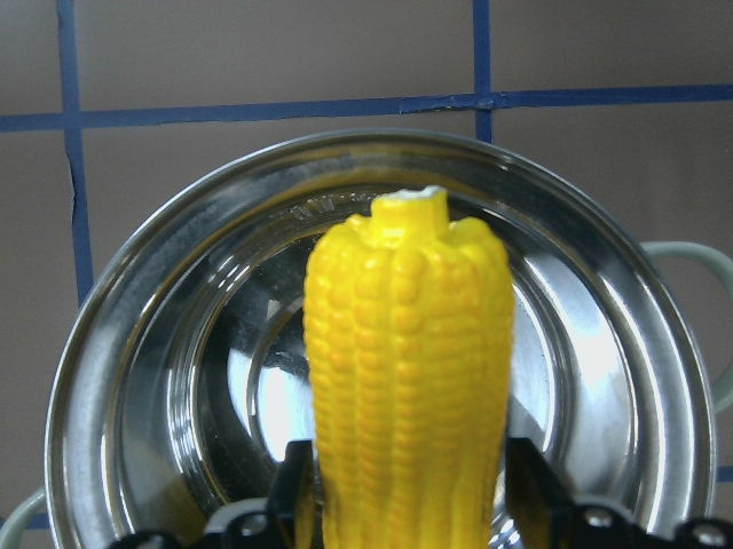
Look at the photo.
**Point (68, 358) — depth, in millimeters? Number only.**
185

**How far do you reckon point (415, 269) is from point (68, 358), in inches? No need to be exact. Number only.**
5

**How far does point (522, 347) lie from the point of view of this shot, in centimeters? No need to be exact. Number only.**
26

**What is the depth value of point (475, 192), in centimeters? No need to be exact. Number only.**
20

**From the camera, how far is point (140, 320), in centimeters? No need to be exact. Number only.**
20

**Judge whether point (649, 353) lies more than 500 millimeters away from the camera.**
No.

